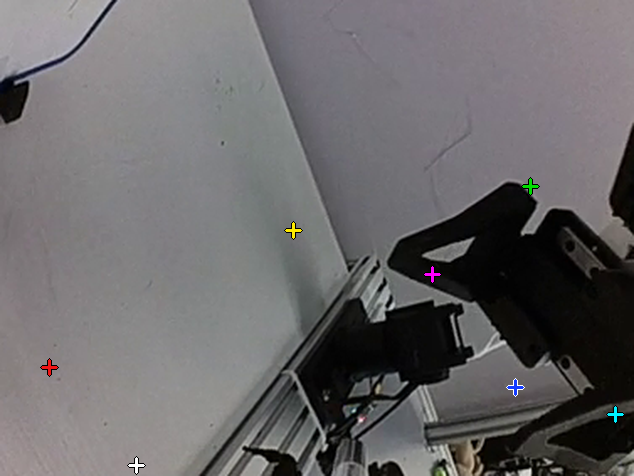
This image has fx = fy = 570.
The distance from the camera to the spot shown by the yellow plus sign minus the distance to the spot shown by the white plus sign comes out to 30.7 centimetres.
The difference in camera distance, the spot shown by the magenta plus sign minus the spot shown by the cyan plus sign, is 7.4 centimetres.
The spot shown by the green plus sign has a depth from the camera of 71.8 centimetres.
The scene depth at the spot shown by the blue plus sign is 82.7 centimetres.
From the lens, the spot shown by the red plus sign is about 32.8 centimetres away.
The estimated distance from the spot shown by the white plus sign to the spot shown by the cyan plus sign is 31.1 centimetres.
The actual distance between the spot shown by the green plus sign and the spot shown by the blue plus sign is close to 32.0 centimetres.
